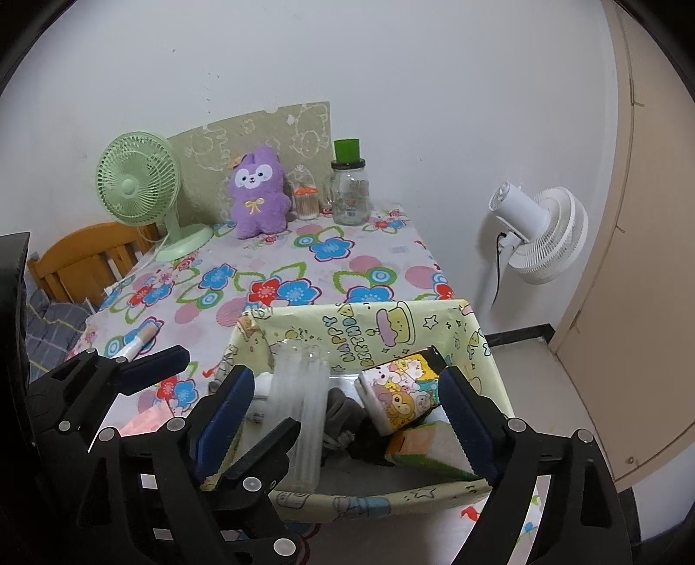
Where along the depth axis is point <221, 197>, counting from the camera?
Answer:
64.7 centimetres
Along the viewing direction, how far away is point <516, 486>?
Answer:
4.5 centimetres
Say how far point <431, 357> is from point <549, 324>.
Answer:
133.0 centimetres
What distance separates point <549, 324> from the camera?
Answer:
109.7 centimetres
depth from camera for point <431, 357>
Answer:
21.5 centimetres
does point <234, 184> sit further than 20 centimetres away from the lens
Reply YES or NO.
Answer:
YES
